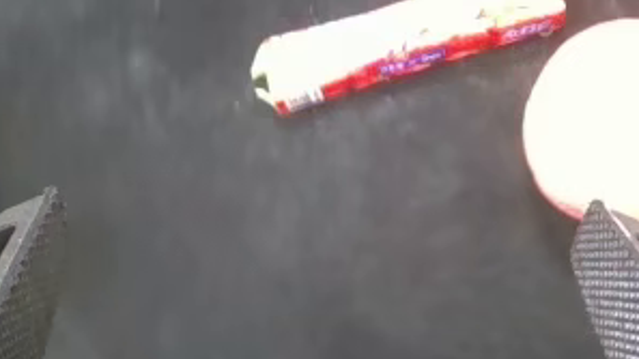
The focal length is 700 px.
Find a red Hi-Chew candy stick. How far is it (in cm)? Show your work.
Pixel: (500, 7)
Edges: (402, 1), (423, 67)
Size in the image = √((423 − 402)² + (67 − 1)²) = 69 px
Actual size ≈ 2.9 cm
Distance from the camera = focal length × actual size ÷ size in the image = 700 × 2.9 ÷ 69 = 29.4 cm
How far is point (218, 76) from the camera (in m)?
0.34
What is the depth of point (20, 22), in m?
0.39
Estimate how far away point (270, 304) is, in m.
0.31
